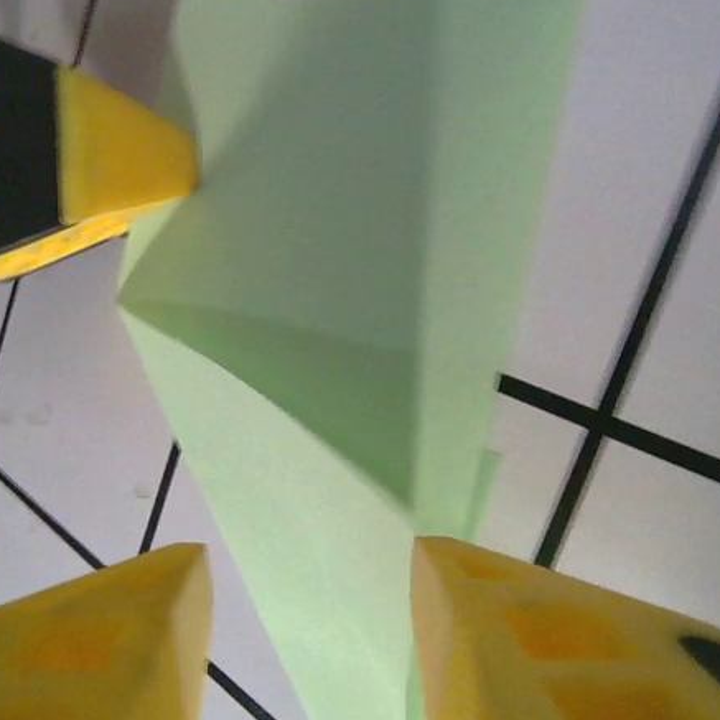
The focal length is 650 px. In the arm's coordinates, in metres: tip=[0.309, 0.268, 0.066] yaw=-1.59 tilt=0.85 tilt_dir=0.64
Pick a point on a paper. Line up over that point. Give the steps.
Paper: pixel (318, 303)
Where the gripper would land: (457, 531)
Error right in the picture ≈ -0.032 m
Error up in the picture ≈ 0.053 m
Picture right, in the arm's axes = (cos(yaw), sin(yaw)) = (cos(-1.59), sin(-1.59)) = (-0.019, -1.000)
Picture up, in the arm's axes = (-sin(yaw), cos(yaw)) = (1.000, -0.019)
Move = error right × picture right + error up × picture up = -0.032 × (-0.019, -1.000) + 0.053 × (1.000, -0.019) = (0.054, 0.031) m
Target = tip + move = (0.309, 0.268) + (0.054, 0.031) = (0.363, 0.299) m
Distance to move = √(0.054² + 0.031²) = 0.062 m
Already lined up (within 0.02 m)? 0.062 ≥ 0.02, so no
